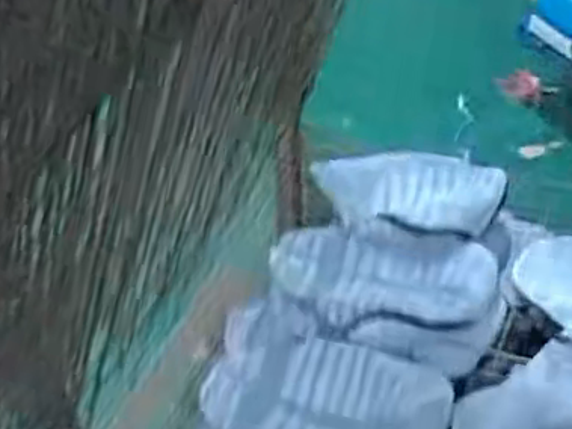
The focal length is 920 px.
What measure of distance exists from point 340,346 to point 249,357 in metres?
0.12

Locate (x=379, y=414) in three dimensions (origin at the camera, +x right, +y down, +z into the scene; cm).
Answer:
(10.3, 22.0, 99.1)

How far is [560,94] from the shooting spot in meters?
2.08

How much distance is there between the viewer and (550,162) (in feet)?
6.42

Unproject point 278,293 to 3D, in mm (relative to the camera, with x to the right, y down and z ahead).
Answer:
(-8, 101, 1163)

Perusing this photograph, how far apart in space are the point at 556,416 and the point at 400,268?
25.9 cm

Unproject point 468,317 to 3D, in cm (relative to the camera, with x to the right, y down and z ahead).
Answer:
(21.0, 11.9, 103.2)

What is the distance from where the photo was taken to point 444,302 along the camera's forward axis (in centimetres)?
102.2

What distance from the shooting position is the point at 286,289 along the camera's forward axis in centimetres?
116.3

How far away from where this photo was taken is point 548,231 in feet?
3.81

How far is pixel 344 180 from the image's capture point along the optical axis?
123.4 centimetres

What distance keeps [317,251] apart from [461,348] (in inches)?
9.53

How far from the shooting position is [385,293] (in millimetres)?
1082

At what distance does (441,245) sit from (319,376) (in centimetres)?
21.8

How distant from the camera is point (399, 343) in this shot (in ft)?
3.35

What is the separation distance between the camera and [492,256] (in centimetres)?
109.8

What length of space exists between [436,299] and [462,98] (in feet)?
3.84

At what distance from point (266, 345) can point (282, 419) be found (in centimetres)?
11.8
